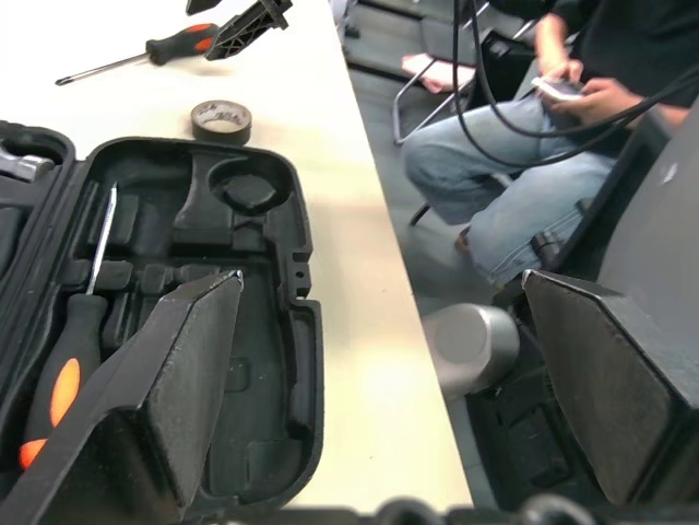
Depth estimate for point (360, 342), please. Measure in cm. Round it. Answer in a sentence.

The z-distance from the camera to point (360, 342) is 28 centimetres.

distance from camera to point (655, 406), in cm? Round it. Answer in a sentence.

From the viewpoint of this photo, point (655, 406) is 6 centimetres away.

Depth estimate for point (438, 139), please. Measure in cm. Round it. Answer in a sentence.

The camera is separated from point (438, 139) by 104 centimetres.

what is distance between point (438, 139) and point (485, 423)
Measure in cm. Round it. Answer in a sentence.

The distance from point (438, 139) to point (485, 423) is 78 centimetres.

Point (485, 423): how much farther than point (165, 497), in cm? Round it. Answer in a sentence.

The distance from the camera to point (485, 423) exceeds that to point (165, 497) by 34 centimetres.

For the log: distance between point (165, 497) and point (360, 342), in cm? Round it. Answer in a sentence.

Between point (165, 497) and point (360, 342), the distance is 22 centimetres.

